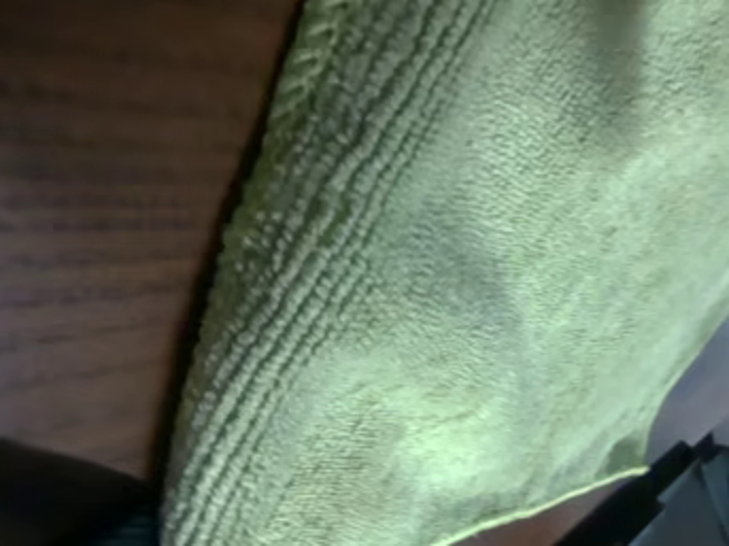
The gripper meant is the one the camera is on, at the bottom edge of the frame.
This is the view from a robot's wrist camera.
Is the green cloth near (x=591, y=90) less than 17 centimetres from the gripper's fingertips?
Yep
